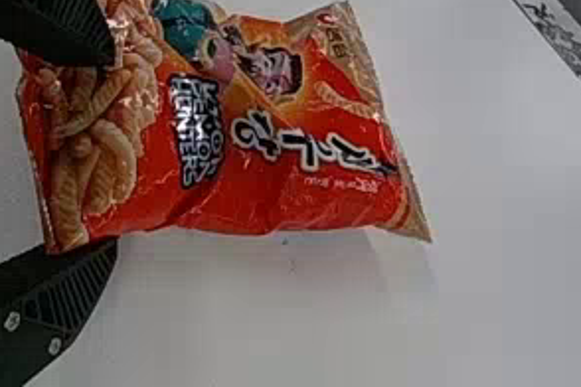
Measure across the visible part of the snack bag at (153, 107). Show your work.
Real span ≈ 17.3 cm
Endpoints: (21, 112), (380, 100)
Span in the image = sqrt((380 - 21)^2 + (112 - 100)^2) = 359 px
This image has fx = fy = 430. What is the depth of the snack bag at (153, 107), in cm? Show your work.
Depth = focal length * real span / span in the image = 430 * 17.3 / 359 = 20.7 cm
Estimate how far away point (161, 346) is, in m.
0.188
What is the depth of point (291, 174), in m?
0.190
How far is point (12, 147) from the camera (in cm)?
21.5
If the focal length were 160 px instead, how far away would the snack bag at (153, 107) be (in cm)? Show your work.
Depth = focal length * real span / span in the image = 160 * 17.3 / 359 = 7.7 cm
